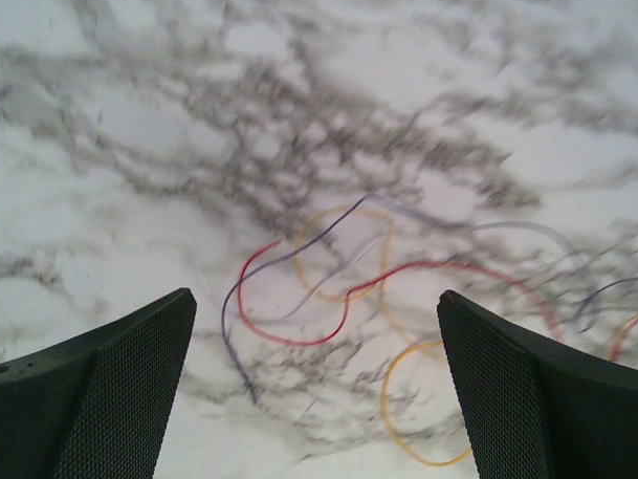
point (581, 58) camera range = 0.434 m
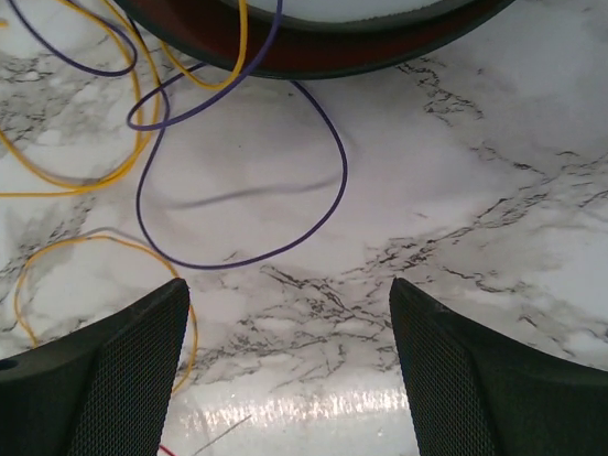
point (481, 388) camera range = 0.079 m
